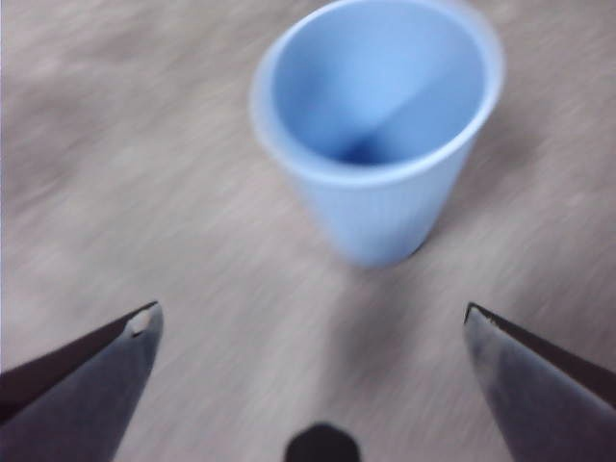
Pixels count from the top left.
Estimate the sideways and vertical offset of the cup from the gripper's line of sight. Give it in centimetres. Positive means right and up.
(+2.4, +6.0)
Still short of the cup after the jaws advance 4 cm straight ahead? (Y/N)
Y.
